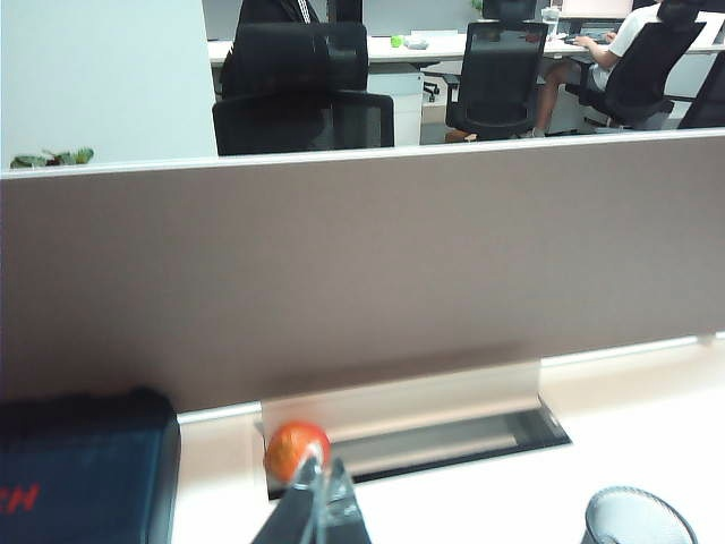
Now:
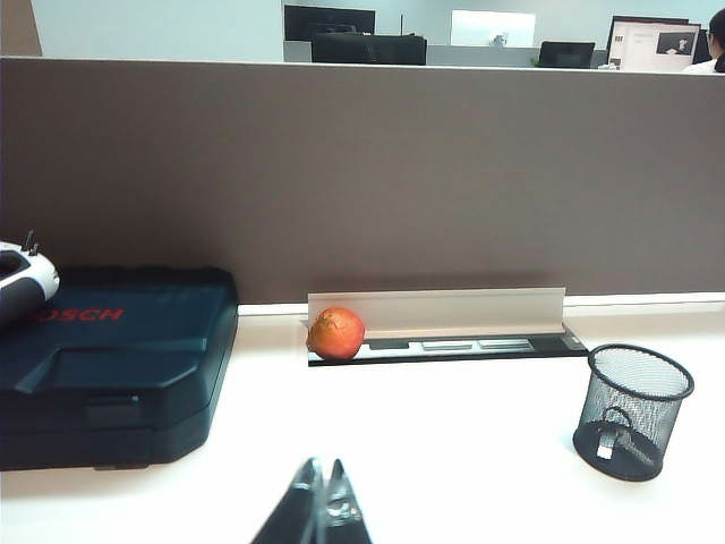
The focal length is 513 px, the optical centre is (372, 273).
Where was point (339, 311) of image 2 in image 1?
[298, 428]
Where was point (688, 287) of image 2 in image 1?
[663, 336]
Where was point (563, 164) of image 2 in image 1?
[538, 237]
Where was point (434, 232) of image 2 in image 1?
[399, 318]
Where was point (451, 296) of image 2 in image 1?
[421, 384]
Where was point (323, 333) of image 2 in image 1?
[282, 462]
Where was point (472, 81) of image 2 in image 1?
[436, 162]
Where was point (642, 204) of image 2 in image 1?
[621, 266]
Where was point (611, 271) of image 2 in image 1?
[587, 332]
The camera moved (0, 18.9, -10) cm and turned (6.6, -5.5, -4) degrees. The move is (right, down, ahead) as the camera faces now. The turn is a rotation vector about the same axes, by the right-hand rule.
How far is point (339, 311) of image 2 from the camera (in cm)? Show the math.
In image 1: (298, 428)
Lens distortion: small
Without the rotation = (298, 428) rotated by (-6.6, 5.5, 4) degrees = (333, 489)
Parallax in y = 489 − 311 = 178 px
Pixels from centre = 489 − 273 = 216 px
Depth = (focal length × move down − pixels from centre × move ahead) ÷ parallax = (513 × 18.9 − 216 × (-10)) ÷ 178 = (9695.7 − (-2160)) ÷ 178 = 11855.7 ÷ 178 = 66.6 cm
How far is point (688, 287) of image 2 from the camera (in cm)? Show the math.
In image 1: (663, 336)
Lens distortion: small
Without the rotation = (663, 336) rotated by (-6.6, 5.5, 4) degrees = (733, 427)
Parallax in y = 427 − 287 = 140 px
Pixels from centre = 427 − 273 = 154 px
Depth = (focal length × move down − pixels from centre × move ahead) ÷ parallax = (513 × 18.9 − 154 × (-10)) ÷ 140 = (9695.7 − (-1540)) ÷ 140 = 11235.7 ÷ 140 = 80.3 cm
